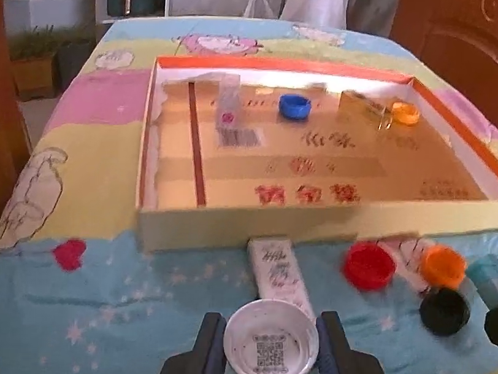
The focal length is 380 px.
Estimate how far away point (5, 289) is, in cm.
16.9
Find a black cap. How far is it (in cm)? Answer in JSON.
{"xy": [445, 311], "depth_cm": 19.7}
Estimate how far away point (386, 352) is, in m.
0.18
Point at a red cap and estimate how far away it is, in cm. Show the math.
Location: (370, 266)
Opposite edges: (347, 251), (388, 282)
Size in the image = sqrt((388 - 347)**2 + (282 - 251)**2) = 51 px
Physical size ~ 3.0 cm
Distance = focal length * physical size / size in the image = 380 * 3.0 / 51 = 22.4 cm
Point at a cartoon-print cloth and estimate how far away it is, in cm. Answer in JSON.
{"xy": [77, 319], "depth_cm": 16.8}
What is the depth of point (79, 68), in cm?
153.9
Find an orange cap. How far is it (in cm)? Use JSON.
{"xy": [441, 266], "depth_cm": 22.4}
